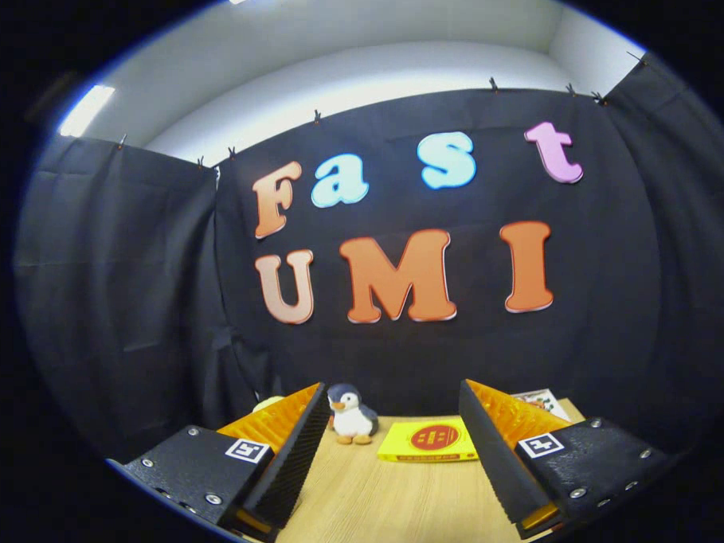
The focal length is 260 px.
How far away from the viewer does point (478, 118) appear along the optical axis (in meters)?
0.675

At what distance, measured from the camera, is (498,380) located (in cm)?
65.9

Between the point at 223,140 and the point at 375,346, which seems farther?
the point at 223,140

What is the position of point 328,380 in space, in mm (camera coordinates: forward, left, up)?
(918, 138, -478)

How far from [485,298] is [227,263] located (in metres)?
1.116

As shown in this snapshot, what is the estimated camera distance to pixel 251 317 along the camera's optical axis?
1105 mm

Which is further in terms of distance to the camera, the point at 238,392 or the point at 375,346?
the point at 238,392

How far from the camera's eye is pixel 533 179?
619mm

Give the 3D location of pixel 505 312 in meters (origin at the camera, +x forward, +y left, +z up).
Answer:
(0.663, -0.410, -0.135)

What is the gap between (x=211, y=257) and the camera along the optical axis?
1156 mm

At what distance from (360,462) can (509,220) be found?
86.8cm

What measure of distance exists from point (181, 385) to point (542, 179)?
5.404ft

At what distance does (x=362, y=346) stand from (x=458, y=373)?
332mm

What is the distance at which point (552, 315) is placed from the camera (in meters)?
0.603

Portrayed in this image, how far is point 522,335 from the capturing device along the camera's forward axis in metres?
0.638

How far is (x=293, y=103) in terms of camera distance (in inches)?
42.17

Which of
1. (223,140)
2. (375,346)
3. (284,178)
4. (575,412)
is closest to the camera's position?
(575,412)

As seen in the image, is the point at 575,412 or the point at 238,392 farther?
the point at 238,392

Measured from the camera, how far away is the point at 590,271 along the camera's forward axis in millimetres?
552

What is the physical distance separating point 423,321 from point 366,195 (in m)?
0.502

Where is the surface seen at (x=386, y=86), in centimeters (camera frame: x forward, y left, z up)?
(85.4, -7.4, 92.4)

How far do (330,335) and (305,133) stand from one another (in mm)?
960

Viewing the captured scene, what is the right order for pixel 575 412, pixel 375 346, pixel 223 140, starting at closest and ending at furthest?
pixel 575 412, pixel 375 346, pixel 223 140
